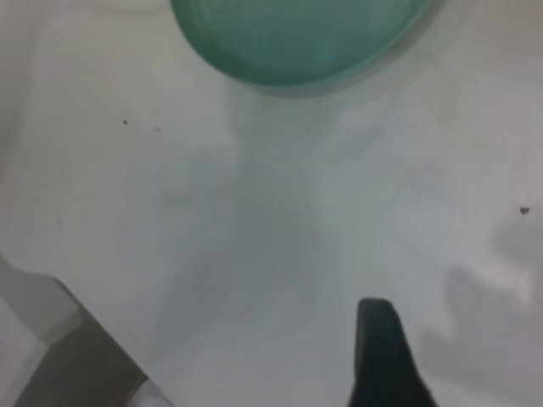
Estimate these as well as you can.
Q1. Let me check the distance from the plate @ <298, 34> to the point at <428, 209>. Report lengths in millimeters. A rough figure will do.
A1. ~146 mm

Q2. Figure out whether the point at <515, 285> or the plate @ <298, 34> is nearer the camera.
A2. The point at <515, 285>

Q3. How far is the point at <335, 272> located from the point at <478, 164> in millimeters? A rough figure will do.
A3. ~105 mm

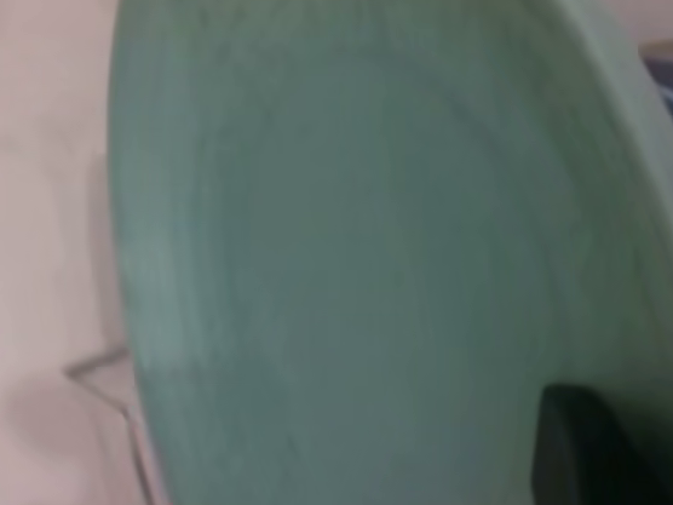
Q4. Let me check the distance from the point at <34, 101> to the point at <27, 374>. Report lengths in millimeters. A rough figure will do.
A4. ~127 mm

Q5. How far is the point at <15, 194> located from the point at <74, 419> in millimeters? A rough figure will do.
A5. ~105 mm

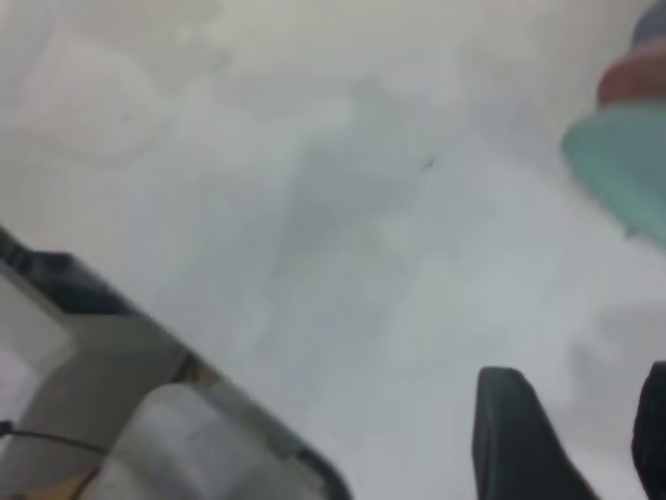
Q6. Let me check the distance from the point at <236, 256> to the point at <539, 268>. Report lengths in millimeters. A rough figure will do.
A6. ~243 mm

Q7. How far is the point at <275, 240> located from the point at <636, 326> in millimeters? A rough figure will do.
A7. ~275 mm

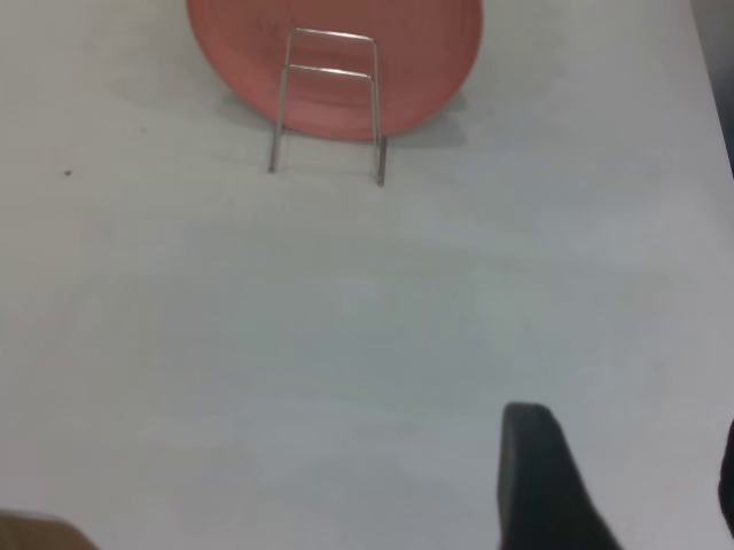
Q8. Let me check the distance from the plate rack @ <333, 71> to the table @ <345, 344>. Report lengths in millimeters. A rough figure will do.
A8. ~211 mm

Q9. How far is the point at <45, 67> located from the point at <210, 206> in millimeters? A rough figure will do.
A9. ~200 mm

